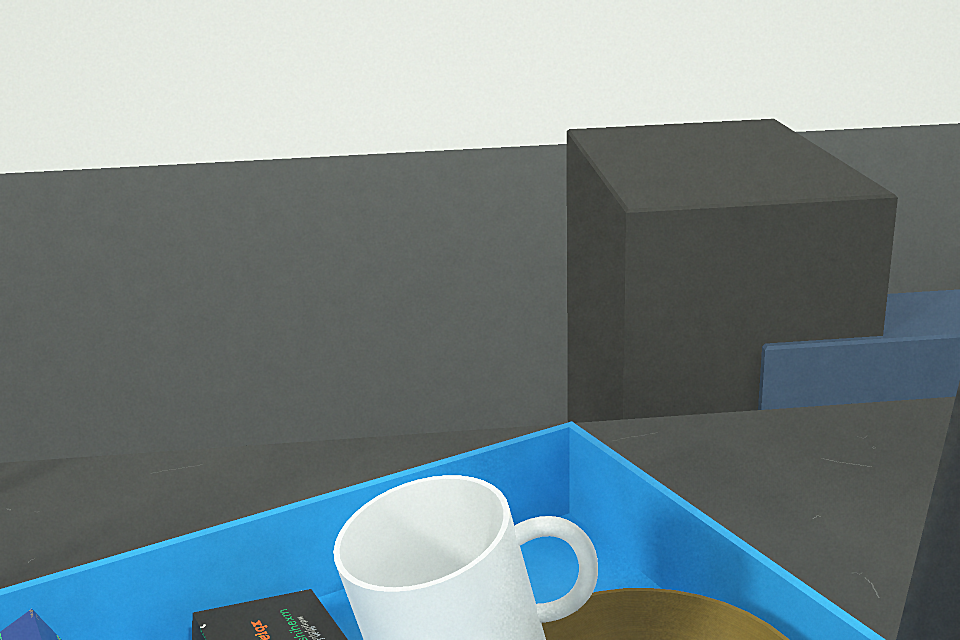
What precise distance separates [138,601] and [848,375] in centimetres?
109.9

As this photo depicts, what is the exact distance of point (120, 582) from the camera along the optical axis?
0.689 meters

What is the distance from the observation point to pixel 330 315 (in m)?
3.112

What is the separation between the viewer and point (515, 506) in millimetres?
824

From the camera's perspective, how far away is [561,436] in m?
0.825

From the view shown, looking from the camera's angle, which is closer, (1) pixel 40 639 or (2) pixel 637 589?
(1) pixel 40 639

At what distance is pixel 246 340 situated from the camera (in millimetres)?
2966

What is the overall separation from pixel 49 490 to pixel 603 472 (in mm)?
449

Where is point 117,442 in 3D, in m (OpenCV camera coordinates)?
(-0.780, 0.264, 2.457)

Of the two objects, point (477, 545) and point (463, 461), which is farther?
point (463, 461)

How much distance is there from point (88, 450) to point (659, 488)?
1942 mm

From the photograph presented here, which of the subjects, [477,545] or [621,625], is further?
[621,625]

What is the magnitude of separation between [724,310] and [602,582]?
79.1 centimetres

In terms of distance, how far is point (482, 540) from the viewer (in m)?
0.616

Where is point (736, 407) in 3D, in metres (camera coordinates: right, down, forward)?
(0.349, 0.119, 1.554)

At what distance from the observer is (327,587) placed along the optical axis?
0.765 meters

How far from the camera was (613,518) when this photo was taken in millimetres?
797
